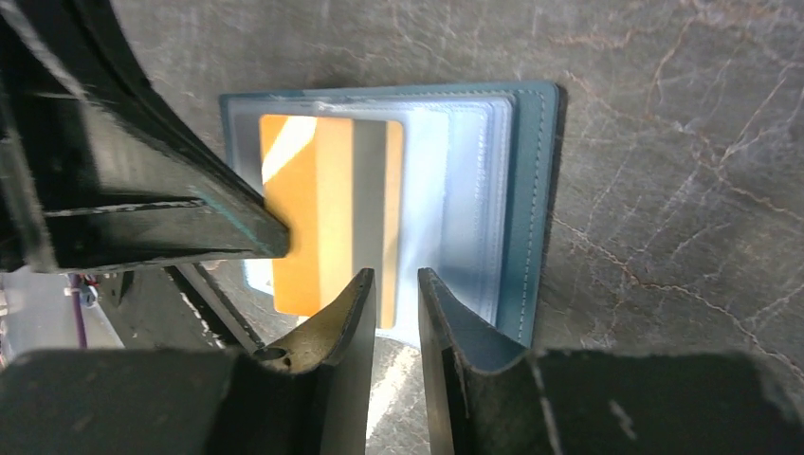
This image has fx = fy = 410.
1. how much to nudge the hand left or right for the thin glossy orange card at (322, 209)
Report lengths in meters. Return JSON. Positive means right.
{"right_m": -0.029}
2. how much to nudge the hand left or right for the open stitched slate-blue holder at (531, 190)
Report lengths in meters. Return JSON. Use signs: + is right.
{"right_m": 0.044}
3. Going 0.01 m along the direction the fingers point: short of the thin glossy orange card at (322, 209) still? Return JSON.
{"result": true}
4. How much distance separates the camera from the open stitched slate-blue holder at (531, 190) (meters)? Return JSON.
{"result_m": 0.133}
